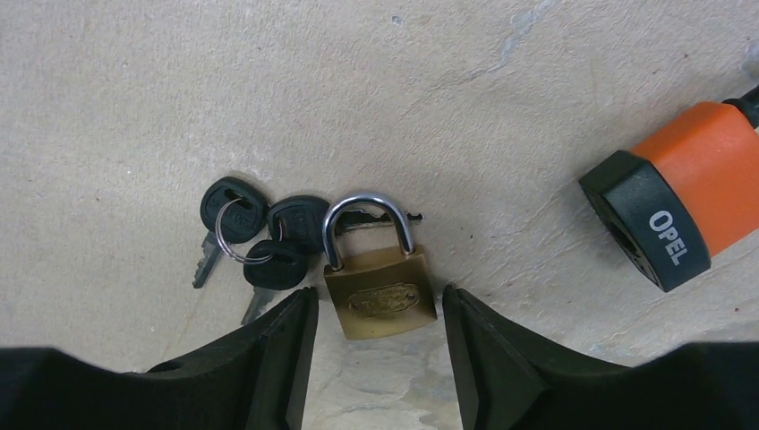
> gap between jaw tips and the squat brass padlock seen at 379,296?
approx. 5 millimeters
